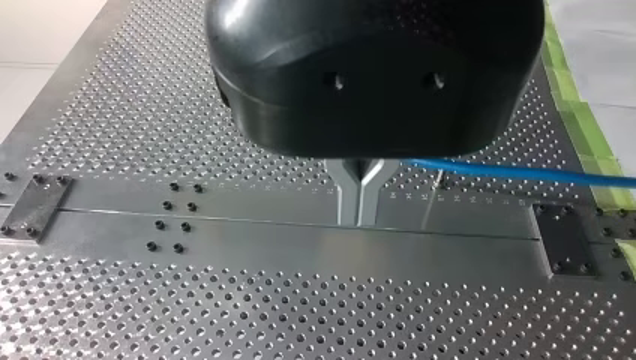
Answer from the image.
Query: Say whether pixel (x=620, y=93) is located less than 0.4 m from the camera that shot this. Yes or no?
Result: No
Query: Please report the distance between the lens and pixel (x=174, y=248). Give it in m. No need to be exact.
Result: 0.52 m
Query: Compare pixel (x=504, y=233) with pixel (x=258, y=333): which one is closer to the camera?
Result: Pixel (x=258, y=333)
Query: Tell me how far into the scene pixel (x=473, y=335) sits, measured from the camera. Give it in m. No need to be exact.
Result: 0.46 m
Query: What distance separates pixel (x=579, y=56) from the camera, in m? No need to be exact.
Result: 0.79 m
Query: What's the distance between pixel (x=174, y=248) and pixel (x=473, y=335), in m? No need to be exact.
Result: 0.33 m
